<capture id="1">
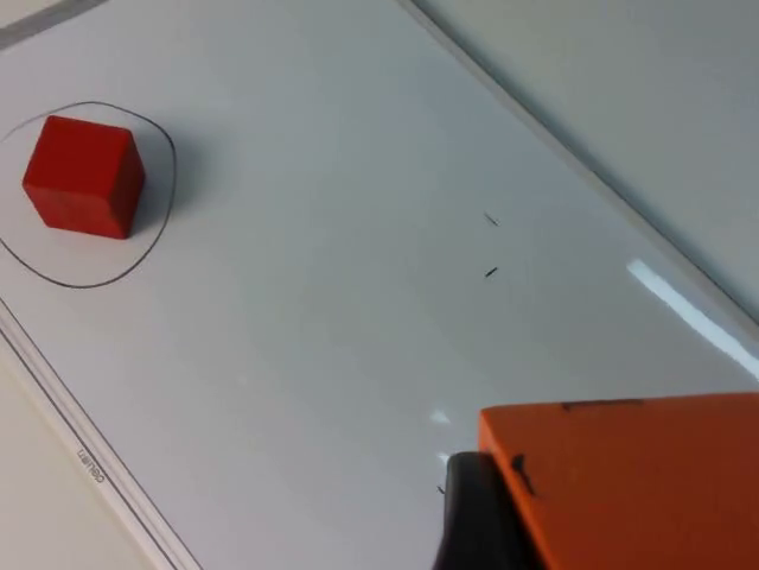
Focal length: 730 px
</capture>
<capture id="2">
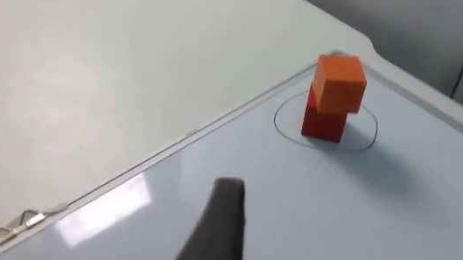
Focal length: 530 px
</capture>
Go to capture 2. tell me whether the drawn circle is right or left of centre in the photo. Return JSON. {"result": "right"}
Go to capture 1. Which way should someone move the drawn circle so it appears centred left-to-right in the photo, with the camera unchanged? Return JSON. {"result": "right"}
